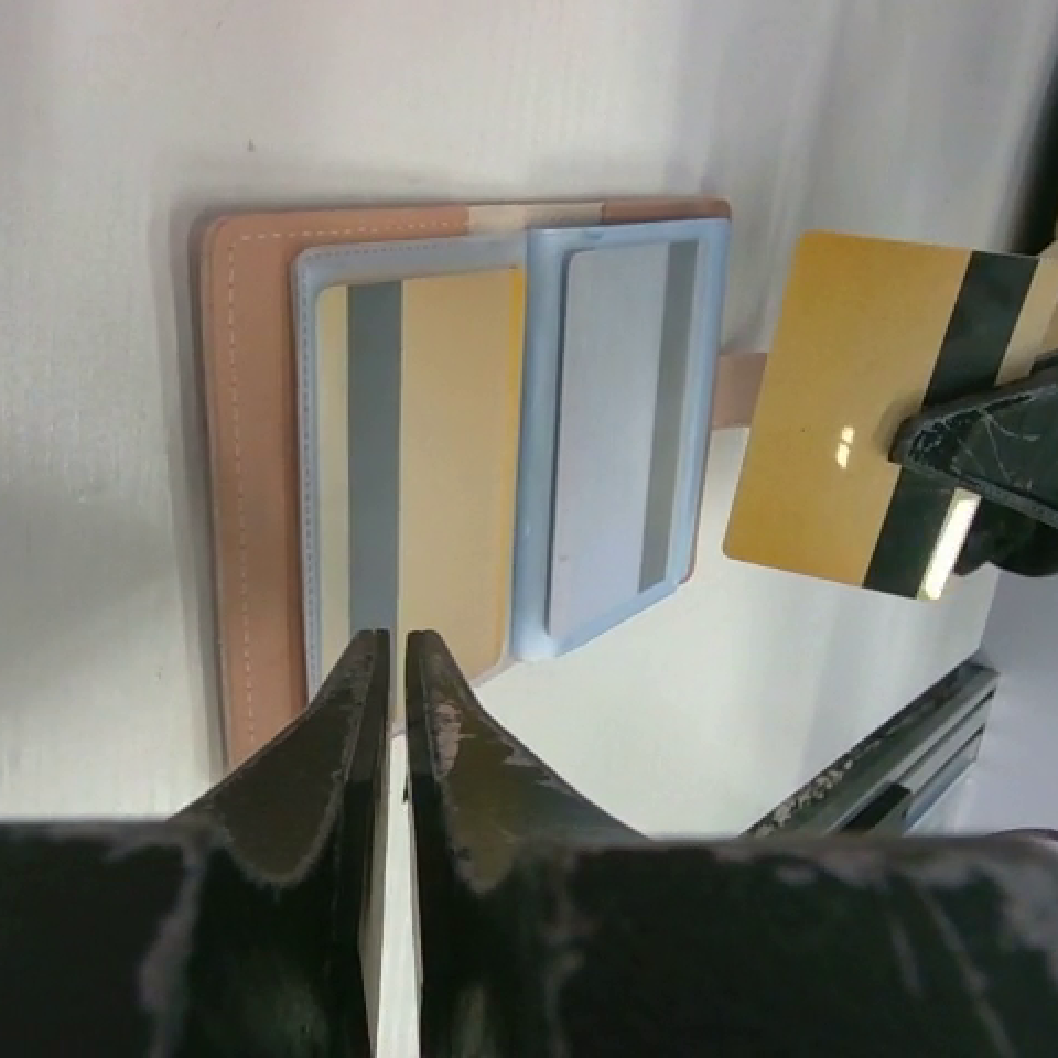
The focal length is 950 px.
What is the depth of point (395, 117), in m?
0.16
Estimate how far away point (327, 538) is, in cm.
16.3
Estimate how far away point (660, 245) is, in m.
0.21
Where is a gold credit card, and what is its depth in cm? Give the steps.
Location: (911, 320)
Edge pixels: (849, 582), (934, 245)
Size in pixels = sqrt((934 - 849)^2 + (582 - 245)^2) = 348 px
Actual size: about 8.0 cm
Depth = focal length * actual size / size in pixels = 950 * 8.0 / 348 = 21.8 cm
